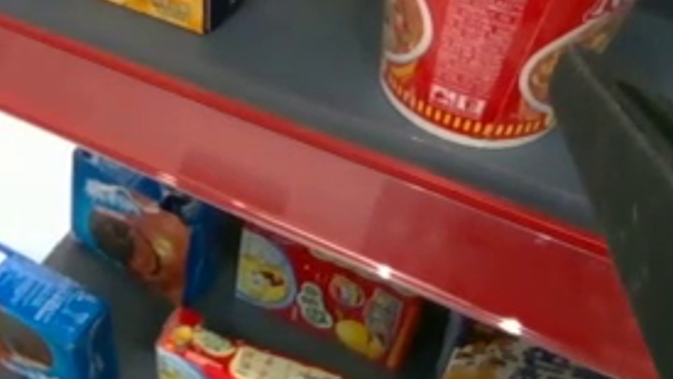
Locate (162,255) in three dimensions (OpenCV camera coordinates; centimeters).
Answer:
(-15.1, 5.8, 68.5)

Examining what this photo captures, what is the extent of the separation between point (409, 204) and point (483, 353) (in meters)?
0.328

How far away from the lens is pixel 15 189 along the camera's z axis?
1483 millimetres

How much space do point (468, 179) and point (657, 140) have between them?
0.533 ft

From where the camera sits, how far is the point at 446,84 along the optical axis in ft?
0.880

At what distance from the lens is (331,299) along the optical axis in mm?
673

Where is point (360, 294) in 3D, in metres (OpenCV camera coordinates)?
(0.015, 0.082, 0.655)

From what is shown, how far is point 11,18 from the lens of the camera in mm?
314

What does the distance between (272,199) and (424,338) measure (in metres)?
0.426

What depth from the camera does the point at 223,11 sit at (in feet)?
1.036

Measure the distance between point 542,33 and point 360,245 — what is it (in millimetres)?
94

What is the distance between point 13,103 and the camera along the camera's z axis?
12.86 inches

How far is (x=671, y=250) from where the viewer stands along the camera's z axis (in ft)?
0.353

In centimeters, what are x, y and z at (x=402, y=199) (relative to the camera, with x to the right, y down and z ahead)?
(2.1, 0.3, 27.9)

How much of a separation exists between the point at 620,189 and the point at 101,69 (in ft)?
0.758

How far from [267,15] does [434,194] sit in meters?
0.106

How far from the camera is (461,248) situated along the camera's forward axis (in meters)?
0.276

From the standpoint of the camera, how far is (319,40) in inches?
12.45
